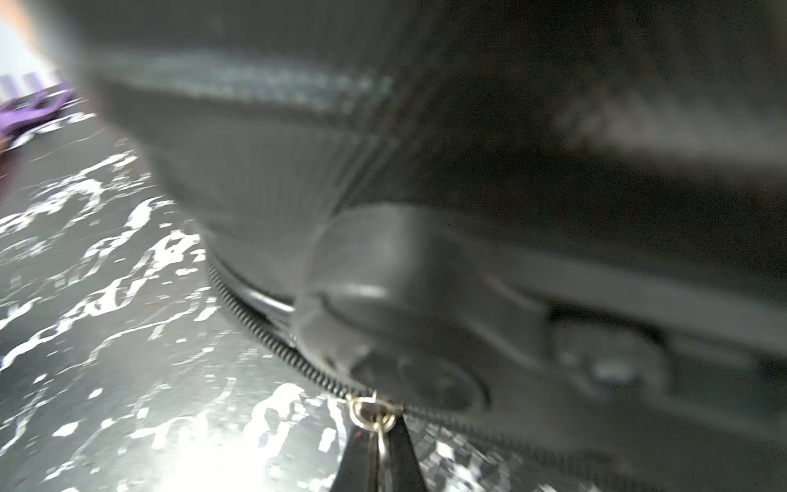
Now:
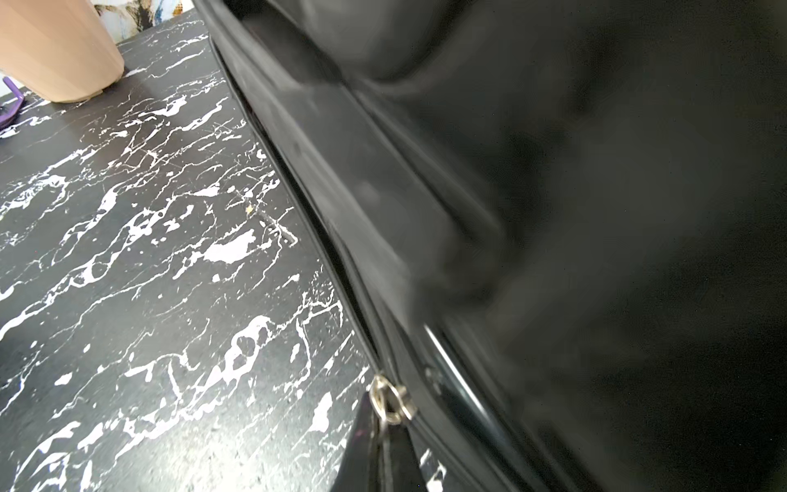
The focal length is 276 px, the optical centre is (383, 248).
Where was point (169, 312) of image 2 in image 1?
[188, 362]
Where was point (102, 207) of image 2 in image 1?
[129, 224]
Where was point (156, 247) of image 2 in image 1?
[182, 278]
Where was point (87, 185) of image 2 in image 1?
[118, 196]
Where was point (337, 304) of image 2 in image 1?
hidden
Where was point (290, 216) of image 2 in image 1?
hidden
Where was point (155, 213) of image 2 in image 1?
[185, 237]
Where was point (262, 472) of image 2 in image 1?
out of view
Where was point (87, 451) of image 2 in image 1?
out of view
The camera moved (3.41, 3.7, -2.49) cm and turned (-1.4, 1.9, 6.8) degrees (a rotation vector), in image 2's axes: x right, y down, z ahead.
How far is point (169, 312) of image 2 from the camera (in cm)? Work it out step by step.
Same point in image 1: (188, 362)
Lens distortion: small, but non-square pixels can throw off triangulation
Depth: about 20.7 cm
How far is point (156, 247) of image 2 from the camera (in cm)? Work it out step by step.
Same point in image 1: (182, 278)
Lens distortion: small
Corrected for the turn = (182, 278) rotated by (1.4, -1.9, -6.8) degrees = (173, 296)
Parallax in y = 296 - 247 = 49 px
Pixels from centre = 296 - 248 = 48 px
Depth = (focal length * move down - pixels from centre * move ahead) / parallax = (276 * 3.7 - 48 * (-2.49)) / 49 = (1021.2 - (-119.52)) / 49 = 1140.72 / 49 = 23.3 cm
